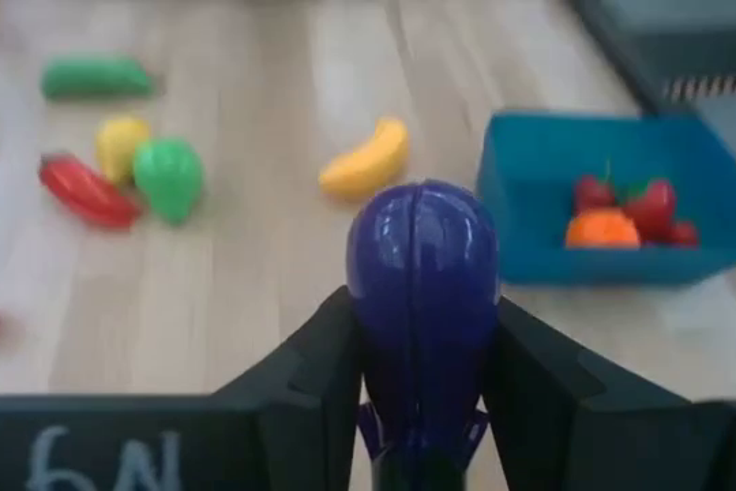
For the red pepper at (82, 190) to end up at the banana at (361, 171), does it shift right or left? right
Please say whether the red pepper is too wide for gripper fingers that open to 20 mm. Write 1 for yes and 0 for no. 1
